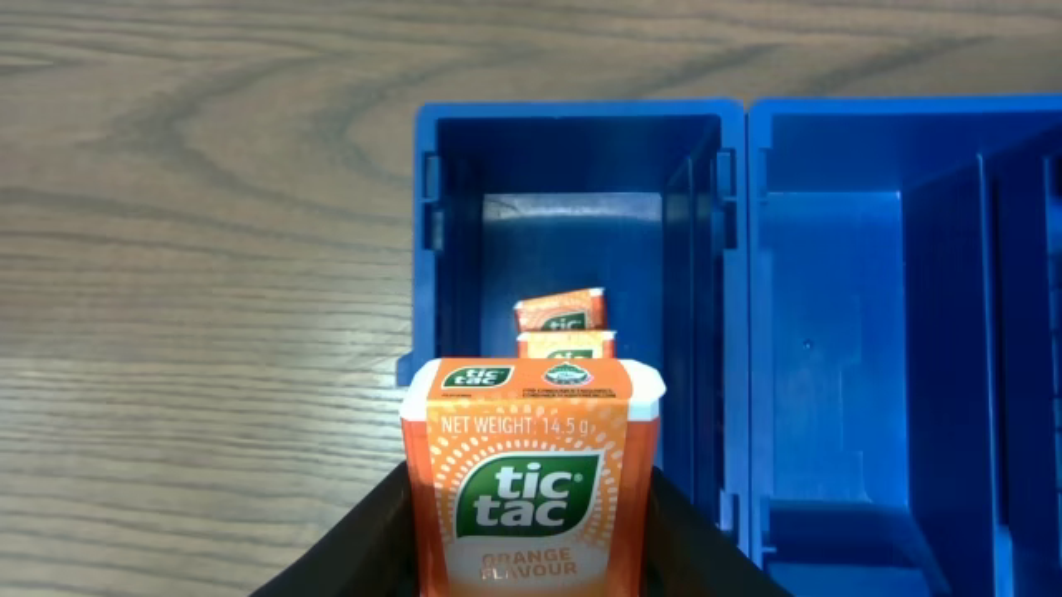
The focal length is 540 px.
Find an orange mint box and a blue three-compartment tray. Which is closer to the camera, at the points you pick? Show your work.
Orange mint box: at (528, 430), depth ≈ 7.5 cm
Blue three-compartment tray: at (813, 237), depth ≈ 22.5 cm
Depths: 7.5 < 22.5
Closer: orange mint box
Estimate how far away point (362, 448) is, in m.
0.242
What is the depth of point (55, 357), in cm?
25.4
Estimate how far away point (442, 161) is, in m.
0.166
